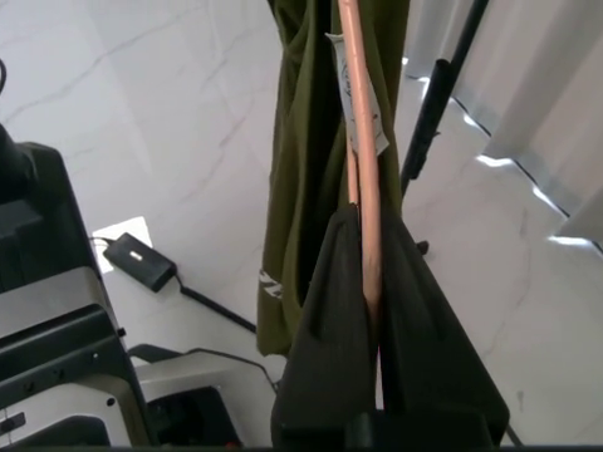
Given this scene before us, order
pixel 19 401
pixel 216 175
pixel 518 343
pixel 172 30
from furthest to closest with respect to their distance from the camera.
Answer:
pixel 172 30 > pixel 216 175 > pixel 518 343 > pixel 19 401

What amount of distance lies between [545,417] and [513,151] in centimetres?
92.7

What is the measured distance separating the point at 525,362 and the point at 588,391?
0.18 meters

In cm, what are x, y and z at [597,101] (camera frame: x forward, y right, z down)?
(113.6, 87.4, -37.0)

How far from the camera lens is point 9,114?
1.51 metres

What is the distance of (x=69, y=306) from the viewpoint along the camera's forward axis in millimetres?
423

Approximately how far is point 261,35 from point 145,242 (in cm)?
120.8

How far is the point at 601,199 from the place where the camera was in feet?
3.86

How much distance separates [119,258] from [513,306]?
1.17m

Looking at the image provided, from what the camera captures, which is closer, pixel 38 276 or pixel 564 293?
pixel 38 276

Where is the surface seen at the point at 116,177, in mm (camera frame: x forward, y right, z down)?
(1386, -612, -161)

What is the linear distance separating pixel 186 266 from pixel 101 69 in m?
1.01

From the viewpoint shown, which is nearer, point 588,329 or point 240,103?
point 588,329

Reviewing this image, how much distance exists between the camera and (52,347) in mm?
411

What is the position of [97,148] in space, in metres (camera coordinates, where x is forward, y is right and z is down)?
(1.450, -0.704, -0.268)

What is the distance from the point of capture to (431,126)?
767 mm

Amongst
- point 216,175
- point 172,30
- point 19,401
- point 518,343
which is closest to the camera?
point 19,401

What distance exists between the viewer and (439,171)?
1504mm

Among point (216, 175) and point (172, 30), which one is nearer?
point (216, 175)

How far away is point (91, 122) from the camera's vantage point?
1.52 meters

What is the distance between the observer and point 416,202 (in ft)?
4.67

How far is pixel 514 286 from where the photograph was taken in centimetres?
124.8

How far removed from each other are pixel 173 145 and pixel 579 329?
4.825 feet
